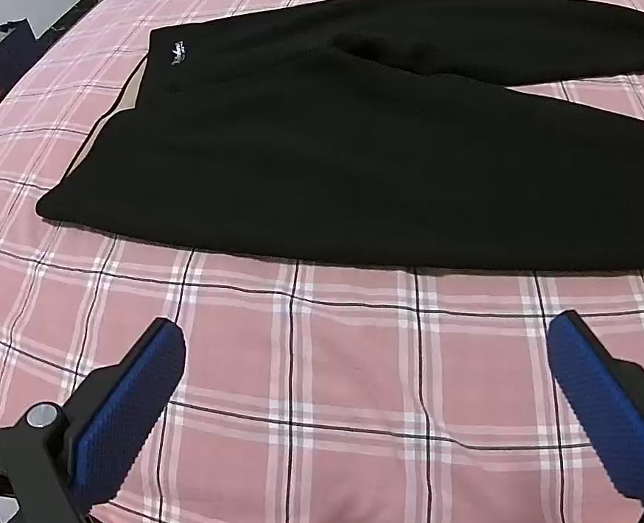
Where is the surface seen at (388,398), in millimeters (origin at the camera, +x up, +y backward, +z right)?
(-84, -268, 39)

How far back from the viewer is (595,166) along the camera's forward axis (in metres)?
0.316

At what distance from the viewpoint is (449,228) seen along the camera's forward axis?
315 mm

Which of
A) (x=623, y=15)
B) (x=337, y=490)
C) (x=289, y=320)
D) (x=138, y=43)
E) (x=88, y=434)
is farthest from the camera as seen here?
(x=138, y=43)

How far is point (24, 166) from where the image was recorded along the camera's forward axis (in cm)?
46.0

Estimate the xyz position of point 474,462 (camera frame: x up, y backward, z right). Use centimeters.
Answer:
(-12.1, -23.9, 8.5)

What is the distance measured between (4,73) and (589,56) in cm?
186.5

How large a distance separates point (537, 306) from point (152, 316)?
0.273m

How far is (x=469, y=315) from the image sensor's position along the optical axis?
286mm

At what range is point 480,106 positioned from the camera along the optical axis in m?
0.366

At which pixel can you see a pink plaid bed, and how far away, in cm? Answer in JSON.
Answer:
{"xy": [366, 370], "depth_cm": 27.9}

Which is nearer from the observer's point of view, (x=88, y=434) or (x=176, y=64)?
(x=88, y=434)

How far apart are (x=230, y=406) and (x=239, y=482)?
5.0 cm

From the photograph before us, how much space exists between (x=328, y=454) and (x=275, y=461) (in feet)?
0.107

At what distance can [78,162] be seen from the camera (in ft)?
1.456

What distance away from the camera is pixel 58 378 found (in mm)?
309

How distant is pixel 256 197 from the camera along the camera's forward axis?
36.0cm

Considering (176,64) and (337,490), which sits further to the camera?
(176,64)
